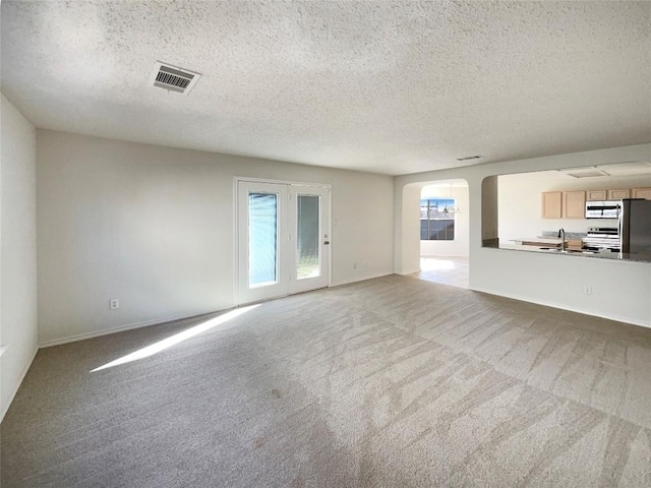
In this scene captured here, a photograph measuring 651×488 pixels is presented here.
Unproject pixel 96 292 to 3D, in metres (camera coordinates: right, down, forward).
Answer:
(-2.76, 0.58, 3.38)

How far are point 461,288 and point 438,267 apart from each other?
7.57 ft

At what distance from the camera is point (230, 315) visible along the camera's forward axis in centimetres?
415

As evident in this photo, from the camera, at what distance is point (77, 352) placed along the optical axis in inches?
118

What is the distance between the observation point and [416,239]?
7.45 metres

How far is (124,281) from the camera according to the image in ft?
11.7

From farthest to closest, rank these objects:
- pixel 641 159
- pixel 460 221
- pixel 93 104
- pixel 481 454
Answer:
pixel 460 221 → pixel 641 159 → pixel 93 104 → pixel 481 454

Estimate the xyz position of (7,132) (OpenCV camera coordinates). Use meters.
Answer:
(-2.54, -0.89, 2.25)

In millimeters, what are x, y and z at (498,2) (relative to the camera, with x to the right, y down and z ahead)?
(777, -1082, 1260)

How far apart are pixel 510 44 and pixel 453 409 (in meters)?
2.39

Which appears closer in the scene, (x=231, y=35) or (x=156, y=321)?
(x=231, y=35)

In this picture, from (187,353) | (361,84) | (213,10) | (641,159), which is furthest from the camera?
(641,159)

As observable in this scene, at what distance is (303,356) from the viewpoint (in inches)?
115

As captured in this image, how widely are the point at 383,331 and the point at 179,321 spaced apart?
2.79m

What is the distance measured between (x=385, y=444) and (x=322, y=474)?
439 mm

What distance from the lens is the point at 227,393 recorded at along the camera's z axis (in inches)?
91.0

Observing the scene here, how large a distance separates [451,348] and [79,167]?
4659mm

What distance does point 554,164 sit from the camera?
436 centimetres

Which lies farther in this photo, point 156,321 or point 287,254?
point 287,254

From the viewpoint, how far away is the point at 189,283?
407cm

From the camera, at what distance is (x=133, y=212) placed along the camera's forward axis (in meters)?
3.58

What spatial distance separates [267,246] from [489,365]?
3.57 metres

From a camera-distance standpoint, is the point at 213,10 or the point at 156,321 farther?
the point at 156,321
